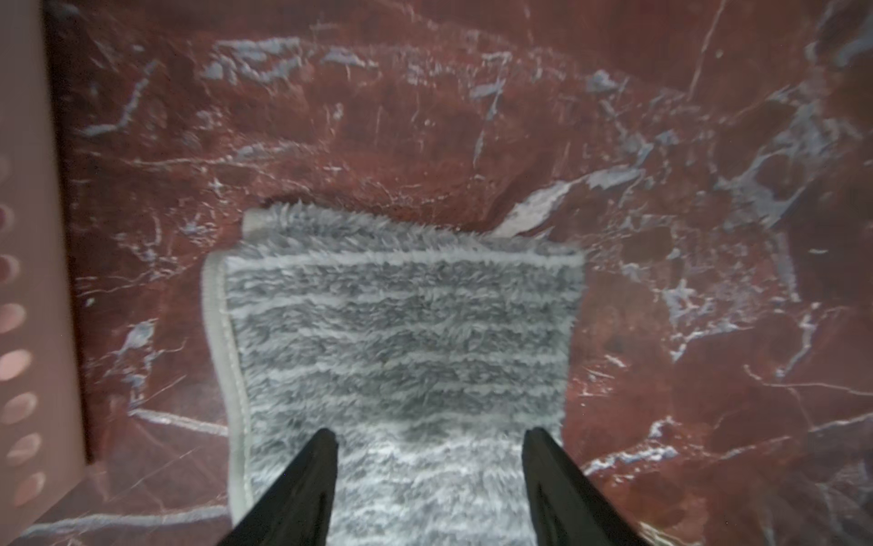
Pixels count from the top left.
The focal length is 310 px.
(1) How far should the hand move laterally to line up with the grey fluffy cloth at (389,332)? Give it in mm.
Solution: left: 16 millimetres
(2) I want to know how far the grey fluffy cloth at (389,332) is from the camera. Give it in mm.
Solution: 119 millimetres
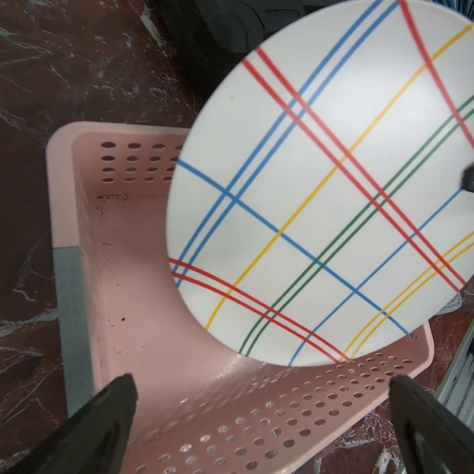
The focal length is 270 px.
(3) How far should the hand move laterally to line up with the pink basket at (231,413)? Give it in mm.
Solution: left: 25 millimetres
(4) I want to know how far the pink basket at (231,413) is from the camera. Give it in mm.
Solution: 224 millimetres
